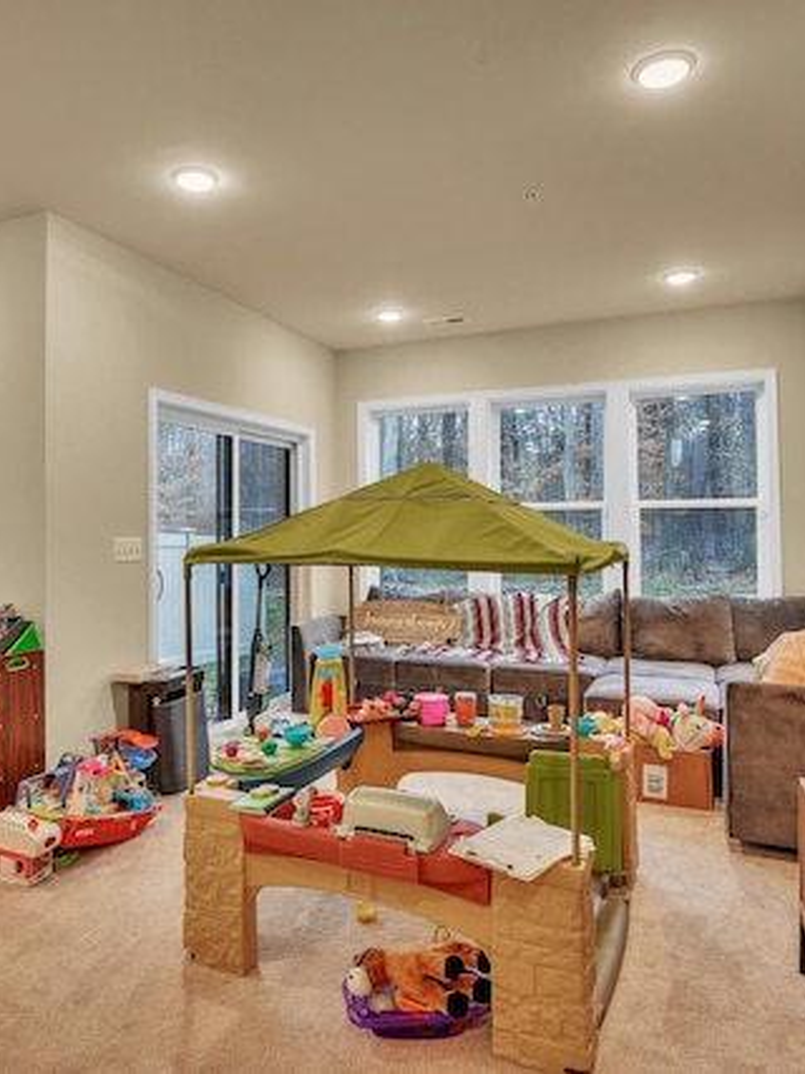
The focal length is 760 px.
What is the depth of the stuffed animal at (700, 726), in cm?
352.5
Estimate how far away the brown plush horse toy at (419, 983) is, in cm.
200.8
